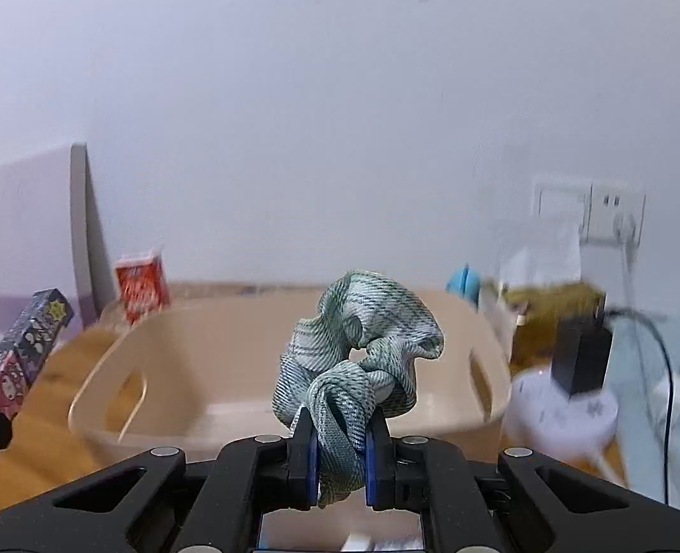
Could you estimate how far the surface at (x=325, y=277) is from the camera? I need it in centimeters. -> The depth is 77 centimeters.
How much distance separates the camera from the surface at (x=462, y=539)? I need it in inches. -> I'd estimate 2 inches.
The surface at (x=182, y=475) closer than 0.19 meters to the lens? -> Yes
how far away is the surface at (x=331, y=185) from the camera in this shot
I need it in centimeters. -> About 71 centimeters from the camera.
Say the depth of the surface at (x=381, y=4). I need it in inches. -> It's 23 inches away.
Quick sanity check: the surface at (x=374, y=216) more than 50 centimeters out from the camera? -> Yes
